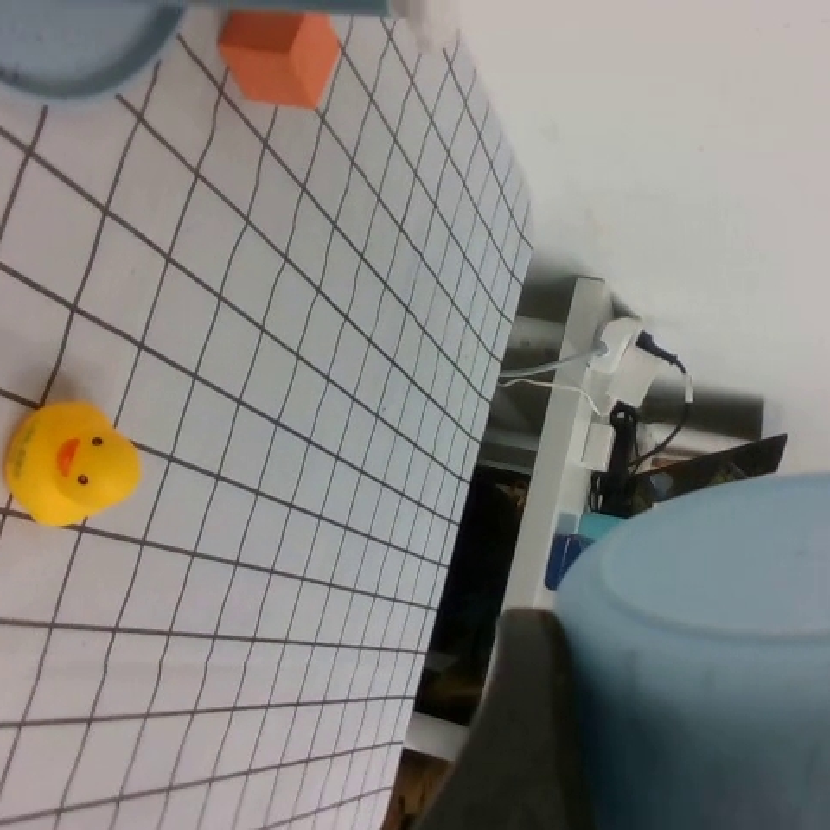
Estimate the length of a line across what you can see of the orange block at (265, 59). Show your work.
Real span ≈ 5.6 cm
Opposite edges: (223, 59), (335, 61)
Span in the image = sqrt((335 - 223)^2 + (61 - 59)^2) = 112 px
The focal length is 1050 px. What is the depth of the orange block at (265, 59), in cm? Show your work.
Distance from the camera = focal length * real span / span in the image = 1050 * 5.6 / 112 = 52.5 cm
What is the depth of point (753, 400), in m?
1.324
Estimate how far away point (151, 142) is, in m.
0.453
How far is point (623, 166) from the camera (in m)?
0.860
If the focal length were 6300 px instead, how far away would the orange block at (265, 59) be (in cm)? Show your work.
Distance from the camera = focal length * real span / span in the image = 6300 * 5.6 / 112 = 315.0 cm
